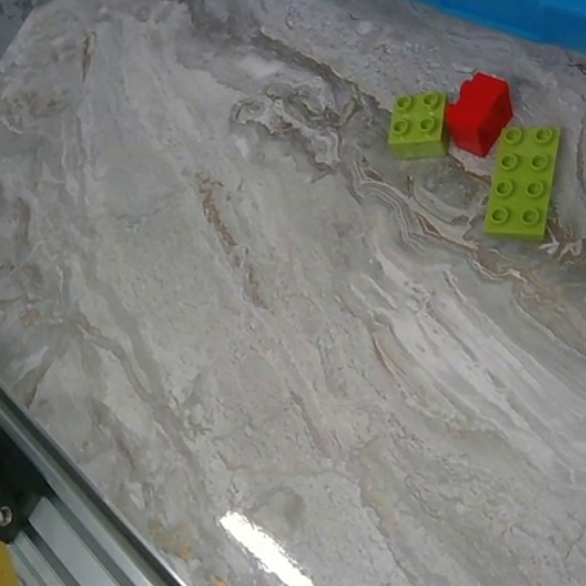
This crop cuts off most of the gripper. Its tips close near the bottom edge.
How far left/right must the TCP travel to sit in line with the red brick?
3.8 in to the right
How far in front of the tool tip does the red brick sit along the gripper's axis, ignoring sideways offset?
10.8 in
